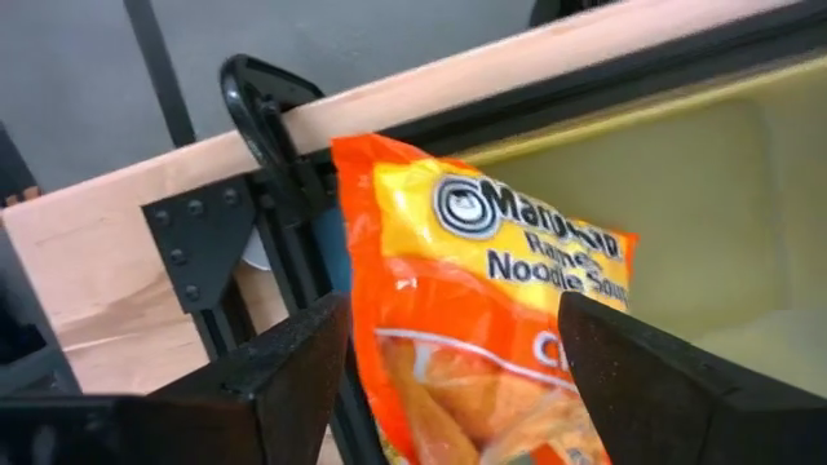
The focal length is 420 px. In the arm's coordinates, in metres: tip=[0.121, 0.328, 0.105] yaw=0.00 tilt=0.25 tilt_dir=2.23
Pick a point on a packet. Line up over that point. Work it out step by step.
Packet: pixel (469, 253)
Going straight down, the gripper lands at: (456, 305)
Offset right in the image ≈ 0.003 m
Offset up in the image ≈ 0.013 m
Image right, in the arm's axes = (cos(yaw), sin(yaw)) = (cos(0.00), sin(0.00)) = (1.000, 0.000)
Image up, in the arm's axes = (-sin(yaw), cos(yaw)) = (0.000, 1.000)
Move = offset right × image right + offset up × image up = 0.003 × (1.000, 0.000) + 0.013 × (0.000, 1.000) = (0.003, 0.013) m
Target = tip + move = (0.121, 0.328) + (0.003, 0.013) = (0.124, 0.341) m
Length of the move = √(0.003² + 0.013²) = 0.013 m
Already lined up (within 0.02 m)? 0.013 < 0.02, so yes
